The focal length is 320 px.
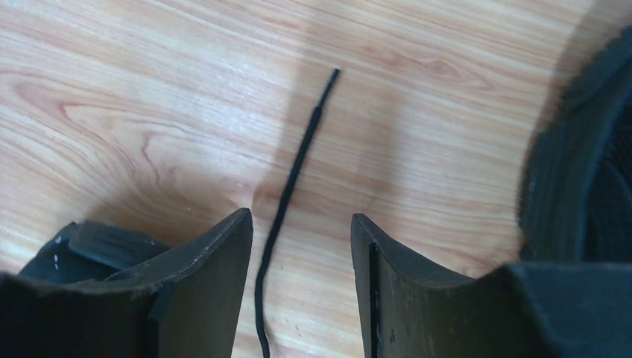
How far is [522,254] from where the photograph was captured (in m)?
0.15

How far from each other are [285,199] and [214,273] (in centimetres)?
6.9

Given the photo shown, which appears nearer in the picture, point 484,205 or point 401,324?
point 401,324

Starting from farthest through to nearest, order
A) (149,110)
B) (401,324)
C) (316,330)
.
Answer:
(316,330), (149,110), (401,324)

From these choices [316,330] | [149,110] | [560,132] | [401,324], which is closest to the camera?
[401,324]

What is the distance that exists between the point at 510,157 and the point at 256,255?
130 millimetres

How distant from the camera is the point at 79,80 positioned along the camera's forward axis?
141mm

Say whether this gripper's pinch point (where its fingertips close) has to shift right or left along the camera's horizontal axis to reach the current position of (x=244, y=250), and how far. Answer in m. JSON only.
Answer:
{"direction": "left", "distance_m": 0.021}

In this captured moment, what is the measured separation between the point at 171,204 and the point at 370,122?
10.5 cm

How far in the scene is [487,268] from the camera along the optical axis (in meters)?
0.16

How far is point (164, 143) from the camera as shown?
149 mm

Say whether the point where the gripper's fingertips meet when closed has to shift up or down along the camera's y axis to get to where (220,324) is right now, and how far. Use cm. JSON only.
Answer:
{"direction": "down", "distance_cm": 2.5}

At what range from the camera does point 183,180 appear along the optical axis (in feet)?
0.51

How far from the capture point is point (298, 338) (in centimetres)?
18.6

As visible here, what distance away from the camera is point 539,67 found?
4.94 inches

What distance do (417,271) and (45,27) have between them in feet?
0.57

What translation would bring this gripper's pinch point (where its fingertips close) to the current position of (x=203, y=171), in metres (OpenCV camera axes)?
(-0.046, -0.021, 0.003)

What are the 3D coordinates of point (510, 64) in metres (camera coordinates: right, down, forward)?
(0.078, -0.045, 0.126)

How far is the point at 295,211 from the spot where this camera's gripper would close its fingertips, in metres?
0.008

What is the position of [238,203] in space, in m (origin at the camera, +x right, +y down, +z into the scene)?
(-0.036, 0.013, 0.157)

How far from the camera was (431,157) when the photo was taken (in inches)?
5.59

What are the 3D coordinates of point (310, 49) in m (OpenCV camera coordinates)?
(-0.001, -0.052, 0.130)

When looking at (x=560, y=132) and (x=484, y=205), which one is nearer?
(x=560, y=132)

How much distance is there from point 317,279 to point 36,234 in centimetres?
15.6

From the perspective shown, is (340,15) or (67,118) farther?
(67,118)

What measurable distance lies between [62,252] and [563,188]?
0.664ft

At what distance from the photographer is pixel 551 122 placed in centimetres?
13.1
